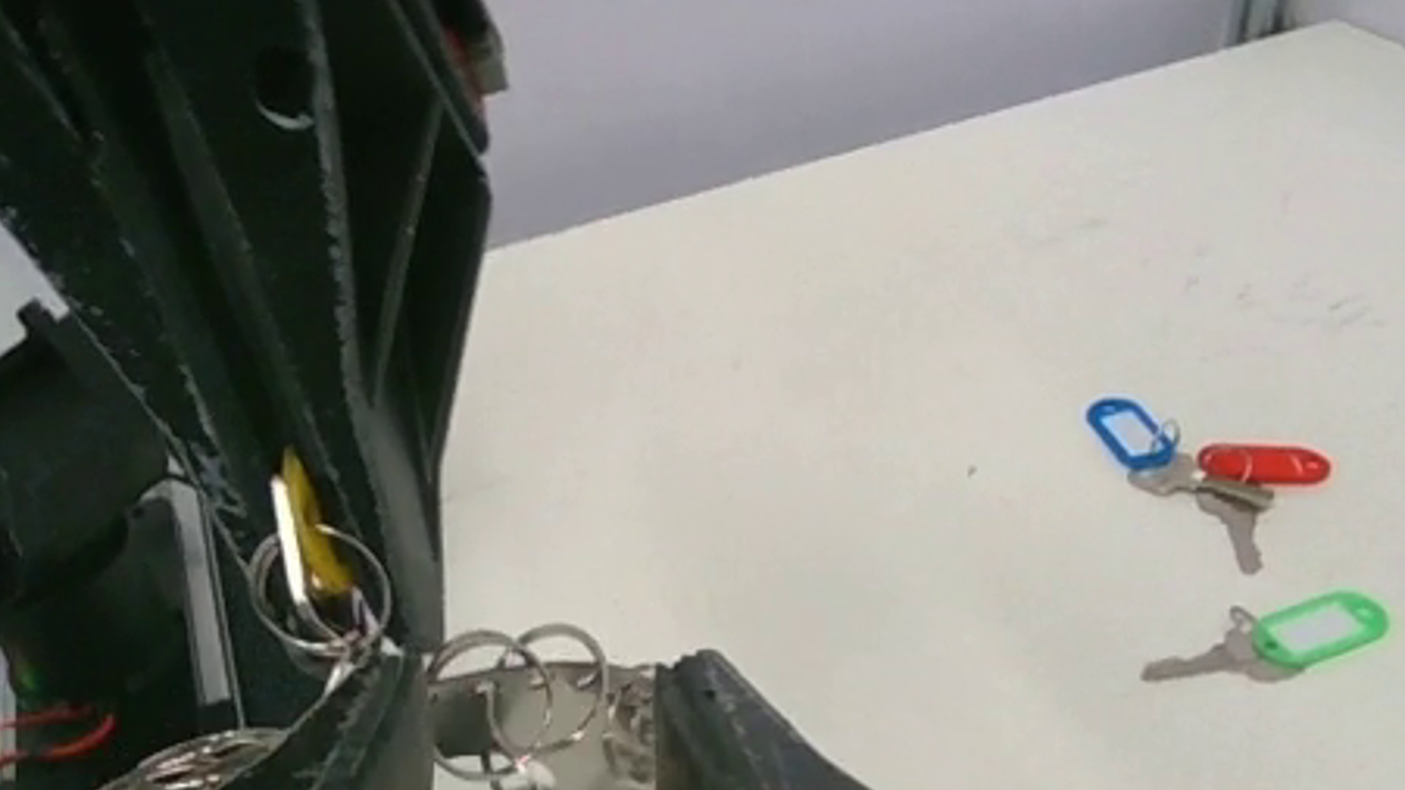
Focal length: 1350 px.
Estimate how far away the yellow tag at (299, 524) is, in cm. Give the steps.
Actual span ≈ 1.8 cm
Edge pixels: (278, 476), (333, 598)
Span in pixels = √((333 − 278)² + (598 − 476)²) = 134 px
Depth = focal length × actual span ÷ span in pixels = 1350 × 1.8 ÷ 134 = 18.1 cm
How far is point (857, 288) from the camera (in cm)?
67.2
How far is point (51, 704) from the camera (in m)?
0.506
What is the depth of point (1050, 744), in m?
0.441
